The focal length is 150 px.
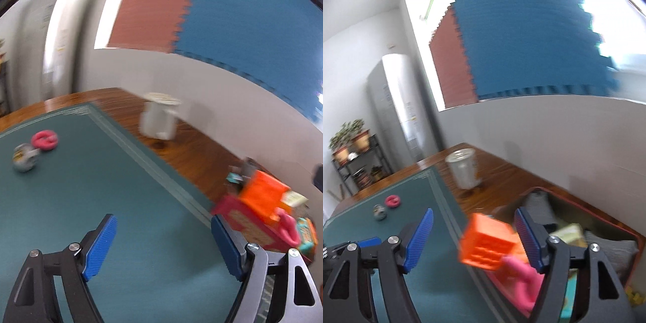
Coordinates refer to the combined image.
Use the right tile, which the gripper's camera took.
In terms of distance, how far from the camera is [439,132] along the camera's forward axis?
5.121 ft

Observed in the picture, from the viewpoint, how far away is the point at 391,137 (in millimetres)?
1370

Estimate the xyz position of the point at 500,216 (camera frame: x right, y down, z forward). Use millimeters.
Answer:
(31, 98, 260)

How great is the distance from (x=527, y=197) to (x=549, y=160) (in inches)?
5.19

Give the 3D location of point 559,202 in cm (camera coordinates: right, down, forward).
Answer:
(14.2, 7.4, 25.4)

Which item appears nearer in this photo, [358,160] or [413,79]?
[413,79]

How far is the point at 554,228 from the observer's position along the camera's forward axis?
21.1 centimetres

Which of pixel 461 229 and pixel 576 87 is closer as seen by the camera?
pixel 576 87

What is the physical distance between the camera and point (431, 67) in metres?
0.996

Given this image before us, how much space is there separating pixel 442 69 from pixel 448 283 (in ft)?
3.413

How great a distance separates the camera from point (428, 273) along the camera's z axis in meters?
0.212

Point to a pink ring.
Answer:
(392,200)

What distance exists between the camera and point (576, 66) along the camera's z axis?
21.2cm

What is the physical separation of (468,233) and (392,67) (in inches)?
61.04

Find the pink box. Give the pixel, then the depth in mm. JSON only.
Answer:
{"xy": [569, 214], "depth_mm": 240}

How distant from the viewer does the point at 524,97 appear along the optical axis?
0.343 meters

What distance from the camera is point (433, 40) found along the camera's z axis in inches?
29.32

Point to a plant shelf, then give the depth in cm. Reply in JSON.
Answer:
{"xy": [355, 154], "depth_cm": 120.3}

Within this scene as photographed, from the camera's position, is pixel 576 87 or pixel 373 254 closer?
pixel 373 254

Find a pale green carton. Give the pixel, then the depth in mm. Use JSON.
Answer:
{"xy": [568, 231], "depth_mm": 150}

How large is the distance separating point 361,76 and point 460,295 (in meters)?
2.227

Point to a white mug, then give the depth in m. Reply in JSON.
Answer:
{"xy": [464, 172], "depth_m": 0.412}

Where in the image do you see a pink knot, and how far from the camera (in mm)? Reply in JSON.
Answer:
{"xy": [521, 281], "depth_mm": 131}
